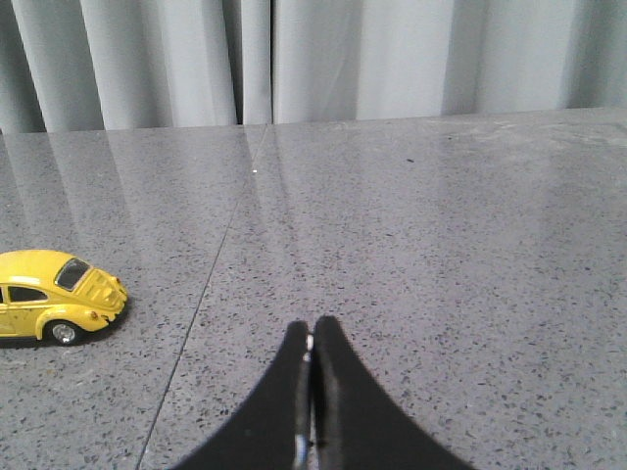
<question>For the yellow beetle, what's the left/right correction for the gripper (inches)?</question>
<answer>left by 5.3 in</answer>
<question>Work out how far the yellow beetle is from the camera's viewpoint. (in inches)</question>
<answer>roughly 9.8 in</answer>
